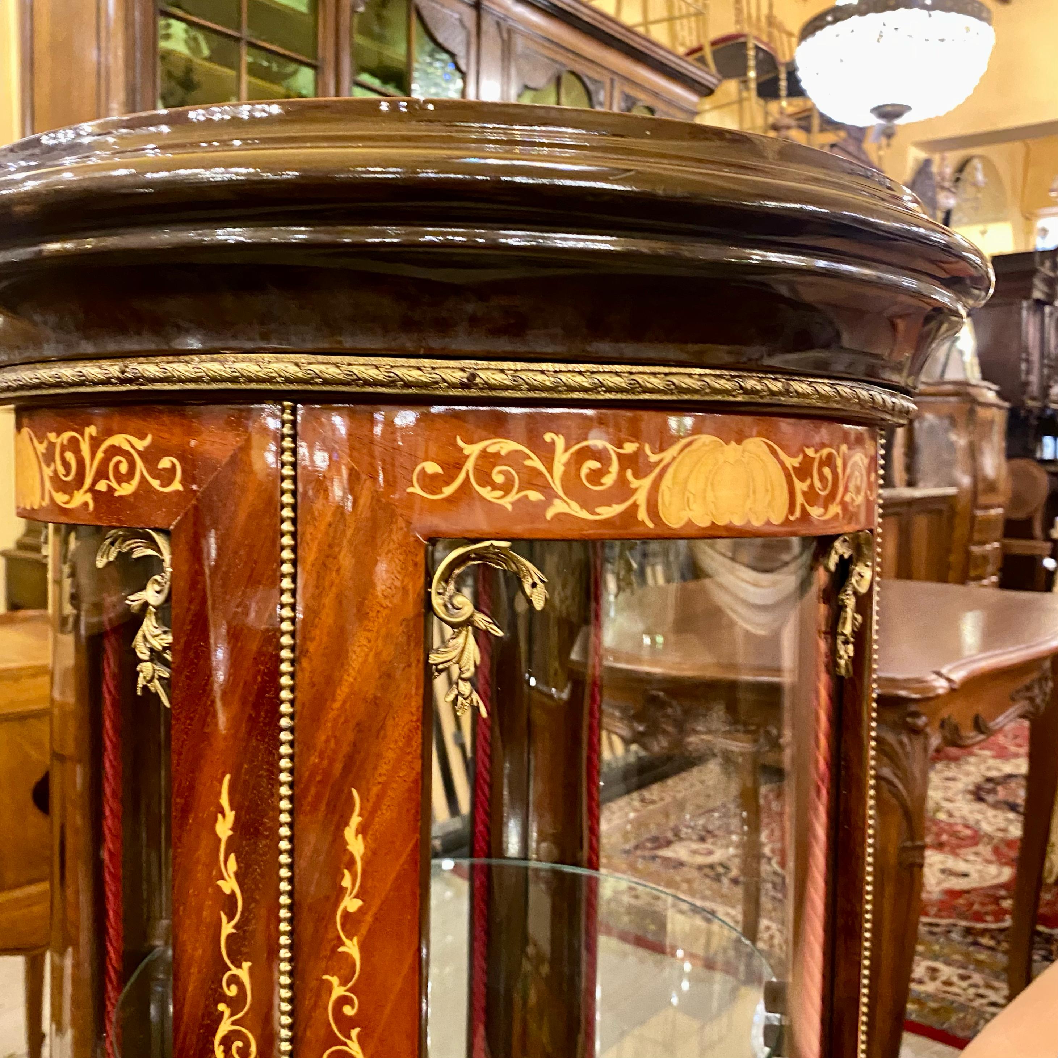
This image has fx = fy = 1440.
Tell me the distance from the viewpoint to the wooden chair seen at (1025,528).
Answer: about 427 cm
